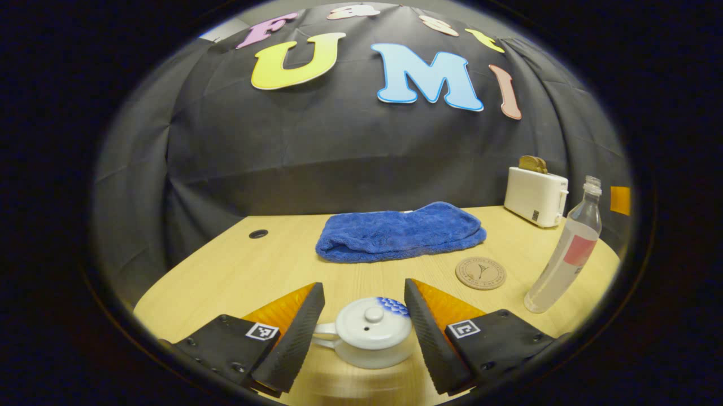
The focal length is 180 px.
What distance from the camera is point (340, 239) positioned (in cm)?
33.8

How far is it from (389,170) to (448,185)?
20.6 cm

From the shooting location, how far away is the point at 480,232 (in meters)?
0.332

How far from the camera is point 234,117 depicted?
1.361 ft

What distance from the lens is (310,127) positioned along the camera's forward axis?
47.3 centimetres

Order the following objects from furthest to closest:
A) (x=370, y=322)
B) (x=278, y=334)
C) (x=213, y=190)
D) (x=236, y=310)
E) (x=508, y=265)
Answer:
(x=213, y=190) → (x=508, y=265) → (x=236, y=310) → (x=370, y=322) → (x=278, y=334)

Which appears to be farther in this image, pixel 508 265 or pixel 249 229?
pixel 249 229

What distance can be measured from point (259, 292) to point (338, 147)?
45.5 cm

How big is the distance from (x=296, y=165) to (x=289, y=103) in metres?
0.231

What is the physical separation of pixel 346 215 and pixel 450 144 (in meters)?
0.405

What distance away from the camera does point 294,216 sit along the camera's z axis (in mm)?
576

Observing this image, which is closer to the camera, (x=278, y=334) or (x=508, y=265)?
(x=278, y=334)

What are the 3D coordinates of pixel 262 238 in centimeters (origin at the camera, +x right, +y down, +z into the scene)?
(-26.3, 9.6, 42.6)

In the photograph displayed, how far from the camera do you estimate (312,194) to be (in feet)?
1.803

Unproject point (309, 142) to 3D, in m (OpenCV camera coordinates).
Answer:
(-0.153, -0.216, 0.490)

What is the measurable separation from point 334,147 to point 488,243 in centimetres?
49.6

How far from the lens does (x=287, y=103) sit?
1.430 ft

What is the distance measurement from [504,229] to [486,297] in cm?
28.0

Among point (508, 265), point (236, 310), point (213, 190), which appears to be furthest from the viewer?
point (213, 190)

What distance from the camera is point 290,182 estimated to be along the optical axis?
20.91 inches

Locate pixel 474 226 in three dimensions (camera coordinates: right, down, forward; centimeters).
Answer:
(24.4, 4.7, 33.4)

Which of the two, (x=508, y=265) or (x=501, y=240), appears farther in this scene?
(x=501, y=240)

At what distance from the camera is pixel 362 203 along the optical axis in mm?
561
